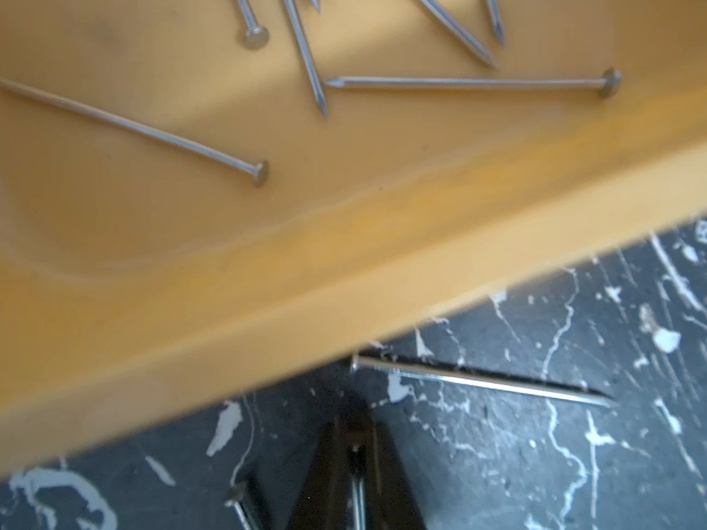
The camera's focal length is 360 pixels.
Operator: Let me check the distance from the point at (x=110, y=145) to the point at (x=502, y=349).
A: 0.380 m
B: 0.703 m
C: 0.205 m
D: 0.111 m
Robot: D
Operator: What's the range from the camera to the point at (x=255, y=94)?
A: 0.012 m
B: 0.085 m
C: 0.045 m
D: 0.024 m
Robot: B
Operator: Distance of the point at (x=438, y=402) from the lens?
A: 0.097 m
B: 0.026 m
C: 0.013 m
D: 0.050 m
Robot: A
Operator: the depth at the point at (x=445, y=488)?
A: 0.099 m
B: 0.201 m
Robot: A
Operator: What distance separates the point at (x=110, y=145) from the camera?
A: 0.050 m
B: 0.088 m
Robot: B
